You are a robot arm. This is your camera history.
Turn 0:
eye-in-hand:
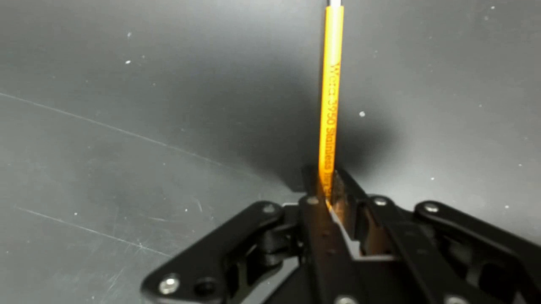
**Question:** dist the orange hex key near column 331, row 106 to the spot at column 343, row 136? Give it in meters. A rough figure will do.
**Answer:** 0.02 meters

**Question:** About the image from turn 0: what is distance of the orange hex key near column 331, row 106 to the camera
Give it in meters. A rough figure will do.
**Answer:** 0.16 meters

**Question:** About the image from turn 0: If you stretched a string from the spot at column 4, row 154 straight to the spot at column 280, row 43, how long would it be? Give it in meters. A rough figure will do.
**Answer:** 0.16 meters

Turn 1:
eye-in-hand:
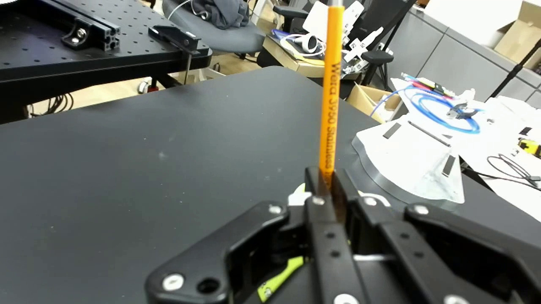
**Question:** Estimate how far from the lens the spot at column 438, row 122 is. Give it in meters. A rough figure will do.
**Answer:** 0.84 meters

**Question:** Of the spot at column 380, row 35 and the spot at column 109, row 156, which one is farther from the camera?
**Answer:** the spot at column 380, row 35

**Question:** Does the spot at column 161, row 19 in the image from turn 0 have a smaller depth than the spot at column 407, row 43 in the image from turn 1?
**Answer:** yes

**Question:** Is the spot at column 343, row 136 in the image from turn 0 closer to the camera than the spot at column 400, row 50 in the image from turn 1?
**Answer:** yes

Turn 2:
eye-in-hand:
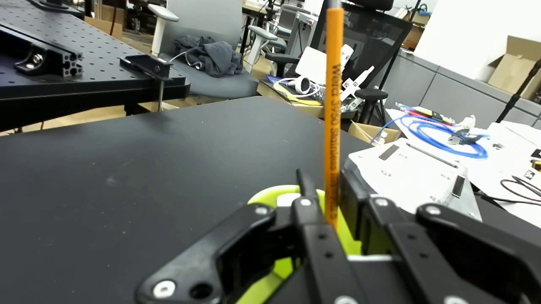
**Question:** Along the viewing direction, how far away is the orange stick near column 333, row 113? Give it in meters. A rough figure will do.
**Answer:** 0.15 meters

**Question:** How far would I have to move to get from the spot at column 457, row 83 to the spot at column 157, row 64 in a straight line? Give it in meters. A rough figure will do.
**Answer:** 2.40 meters

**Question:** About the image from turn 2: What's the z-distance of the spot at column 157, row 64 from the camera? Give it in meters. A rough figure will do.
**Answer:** 0.48 meters

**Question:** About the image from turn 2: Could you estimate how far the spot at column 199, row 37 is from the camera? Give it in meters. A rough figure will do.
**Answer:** 1.71 meters

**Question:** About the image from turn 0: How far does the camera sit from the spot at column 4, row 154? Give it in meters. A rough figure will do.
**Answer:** 0.17 meters

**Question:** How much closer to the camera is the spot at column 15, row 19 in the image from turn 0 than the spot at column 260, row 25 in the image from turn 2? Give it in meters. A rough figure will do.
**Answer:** 2.26 meters

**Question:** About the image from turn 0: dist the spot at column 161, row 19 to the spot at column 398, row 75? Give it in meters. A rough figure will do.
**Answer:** 0.12 meters

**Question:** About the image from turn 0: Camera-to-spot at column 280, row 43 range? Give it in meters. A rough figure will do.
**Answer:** 0.15 meters

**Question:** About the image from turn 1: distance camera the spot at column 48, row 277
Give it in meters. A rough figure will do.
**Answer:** 0.23 meters

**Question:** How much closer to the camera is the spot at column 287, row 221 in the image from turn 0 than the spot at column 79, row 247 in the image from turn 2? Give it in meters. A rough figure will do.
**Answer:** 0.11 meters

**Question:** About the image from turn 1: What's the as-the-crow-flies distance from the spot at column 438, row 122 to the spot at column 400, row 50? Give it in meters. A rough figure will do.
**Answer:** 2.25 meters

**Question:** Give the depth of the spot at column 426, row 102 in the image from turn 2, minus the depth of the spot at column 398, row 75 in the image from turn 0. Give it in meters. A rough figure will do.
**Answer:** 2.36 meters

